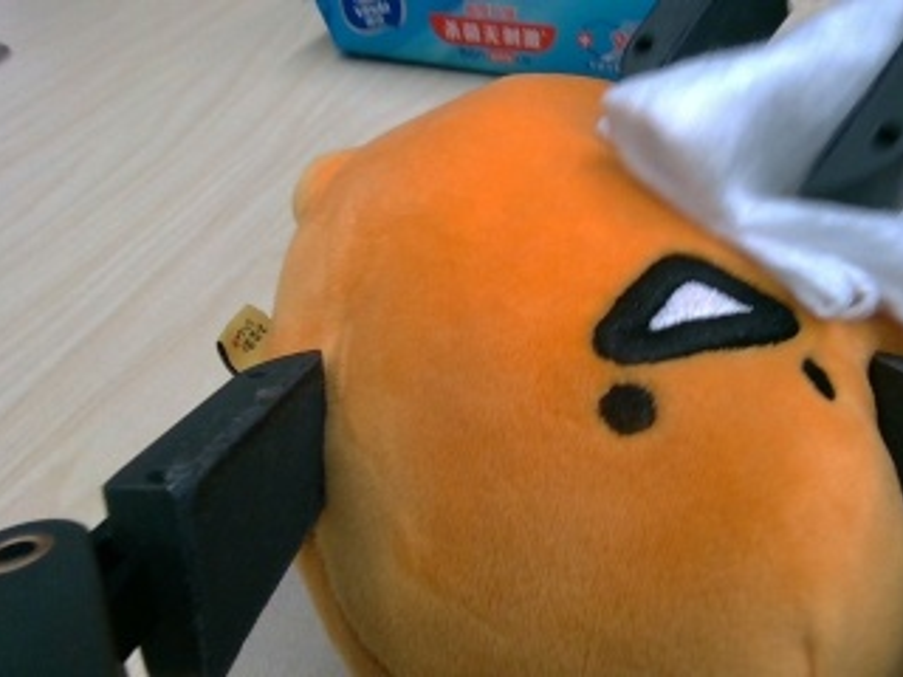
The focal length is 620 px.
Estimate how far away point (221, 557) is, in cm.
6.4
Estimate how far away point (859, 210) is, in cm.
8.0
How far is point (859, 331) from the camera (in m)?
0.080
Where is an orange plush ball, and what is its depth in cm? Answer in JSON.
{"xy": [616, 509], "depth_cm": 7.1}
